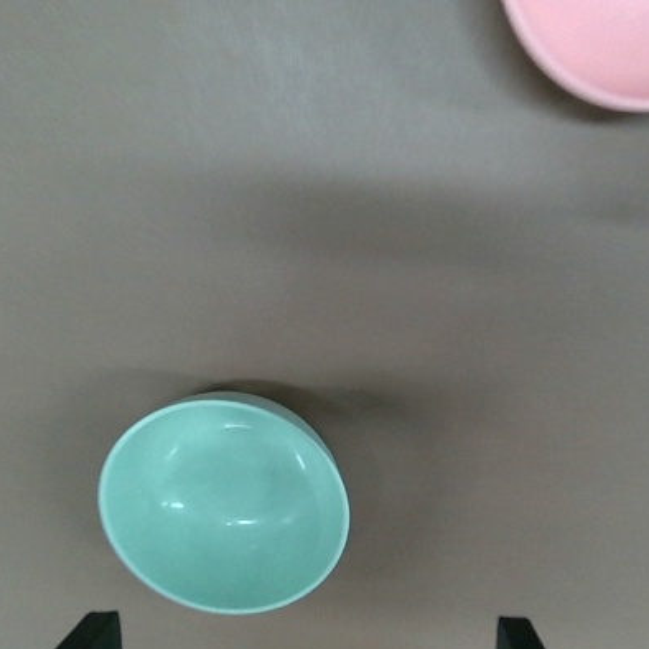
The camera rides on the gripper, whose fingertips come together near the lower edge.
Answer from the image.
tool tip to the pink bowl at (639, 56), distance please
0.282 m

